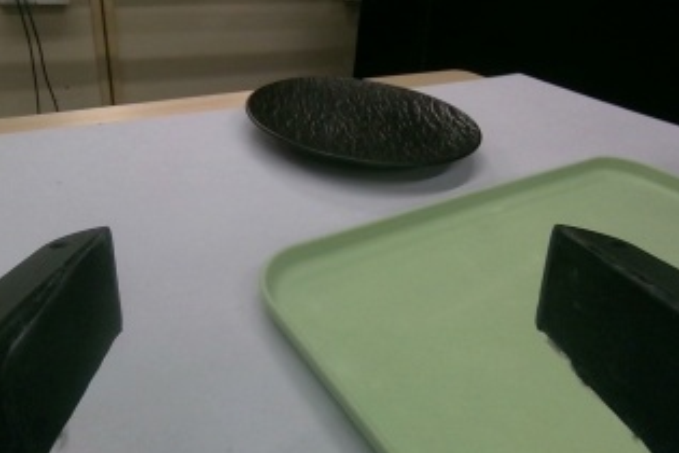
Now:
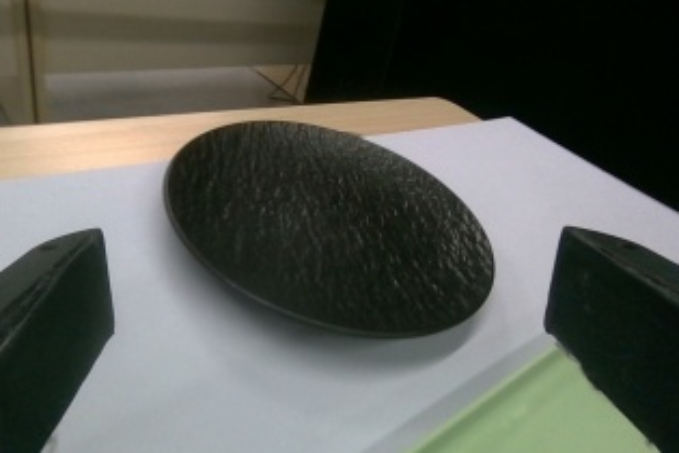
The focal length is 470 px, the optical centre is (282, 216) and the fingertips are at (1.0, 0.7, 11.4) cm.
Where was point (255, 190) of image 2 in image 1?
[307, 115]
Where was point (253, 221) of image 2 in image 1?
[306, 128]
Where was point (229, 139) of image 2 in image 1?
[286, 88]
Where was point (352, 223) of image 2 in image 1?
[377, 129]
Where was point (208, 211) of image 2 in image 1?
[276, 122]
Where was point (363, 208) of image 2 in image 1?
[386, 122]
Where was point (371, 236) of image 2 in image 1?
[392, 134]
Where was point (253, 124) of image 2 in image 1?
[301, 79]
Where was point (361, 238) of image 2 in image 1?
[384, 135]
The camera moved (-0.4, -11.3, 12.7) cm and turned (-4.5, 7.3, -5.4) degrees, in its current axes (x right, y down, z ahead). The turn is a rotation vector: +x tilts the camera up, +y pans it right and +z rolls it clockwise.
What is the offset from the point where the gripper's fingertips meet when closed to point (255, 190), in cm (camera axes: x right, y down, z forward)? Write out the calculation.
In image 1: (307, 115)
Lens distortion: small
With the camera's turn undone = (307, 115) rotated by (4.5, -7.3, 5.4) degrees = (258, 76)
Shift in y = 76 - 190 = -114 px
Pixels from centre = 76 - 216 = -140 px
Depth = (focal length · move down - pixels from centre · move ahead) / shift = (470 · (-11.3) - (-140) · 12.7) / (-114) = (-5311 - (-1778)) / (-114) = -3533 / (-114) = 31.0 cm
Right of the camera = (x - centre x) · depth / focal length = (255 - 282) · 31.0 / 470 = -1.8 cm
Down from the camera = (y - centre y) · depth / focal length = (190 - 216) · 31.0 / 470 = -1.7 cm
From the fingertips = (right, down, depth) - fingertips = (-1.8, -1.7, 31.0) - (1.0, 0.7, 11.4) = (-2.8, -2.4, 19.6) cm
If I closed now, would that point be between the fingertips? no
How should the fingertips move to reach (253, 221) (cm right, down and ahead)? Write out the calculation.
In image 1: (306, 128)
Lens distortion: small
With the camera's turn undone = (306, 128) rotated by (4.5, -7.3, 5.4) degrees = (256, 89)
Shift in y = 89 - 221 = -132 px
Pixels from centre = 89 - 216 = -127 px
Depth = (focal length · move down - pixels from centre · move ahead) / shift = (470 · (-11.3) - (-127) · 12.7) / (-132) = (-5311 - (-1612.9)) / (-132) = -3698.1 / (-132) = 28.0 cm
Right of the camera = (x - centre x) · depth / focal length = (253 - 282) · 28.0 / 470 = -1.7 cm
Down from the camera = (y - centre y) · depth / focal length = (221 - 216) · 28.0 / 470 = 0.3 cm
From the fingertips = (right, down, depth) - fingertips = (-1.7, 0.3, 28.0) - (1.0, 0.7, 11.4) = (-2.7, -0.4, 16.6) cm
If I closed now, would that point be between the fingertips? no
